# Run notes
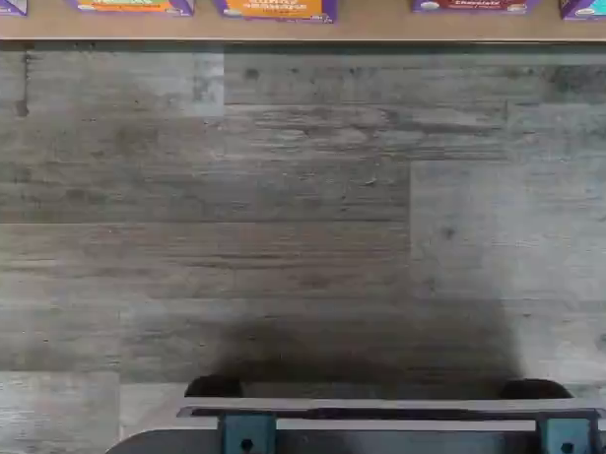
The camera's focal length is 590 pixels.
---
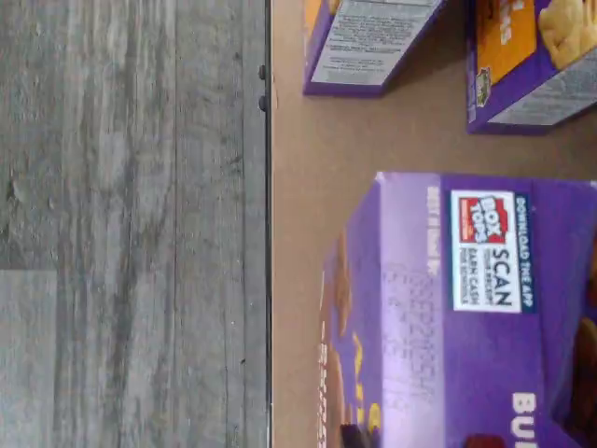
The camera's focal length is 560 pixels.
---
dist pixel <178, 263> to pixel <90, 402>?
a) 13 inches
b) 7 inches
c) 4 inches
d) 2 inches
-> c
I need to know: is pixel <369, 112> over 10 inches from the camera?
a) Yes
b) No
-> a
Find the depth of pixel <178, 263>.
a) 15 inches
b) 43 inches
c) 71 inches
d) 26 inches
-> a
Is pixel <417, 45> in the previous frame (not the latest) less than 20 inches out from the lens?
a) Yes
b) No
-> b
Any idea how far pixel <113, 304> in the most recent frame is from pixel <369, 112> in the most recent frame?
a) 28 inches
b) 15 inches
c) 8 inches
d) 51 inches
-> c
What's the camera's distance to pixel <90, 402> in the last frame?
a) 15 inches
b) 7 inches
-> a
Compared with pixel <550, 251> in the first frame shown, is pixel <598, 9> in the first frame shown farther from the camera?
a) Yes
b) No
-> b
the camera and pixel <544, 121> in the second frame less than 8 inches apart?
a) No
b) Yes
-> a
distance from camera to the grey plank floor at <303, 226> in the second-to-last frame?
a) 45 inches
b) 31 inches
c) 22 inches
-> b
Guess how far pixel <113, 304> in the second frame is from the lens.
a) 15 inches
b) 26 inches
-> a
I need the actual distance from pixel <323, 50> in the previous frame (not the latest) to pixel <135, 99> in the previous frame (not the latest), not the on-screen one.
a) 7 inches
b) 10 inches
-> b
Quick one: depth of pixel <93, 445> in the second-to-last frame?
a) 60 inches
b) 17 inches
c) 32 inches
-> c
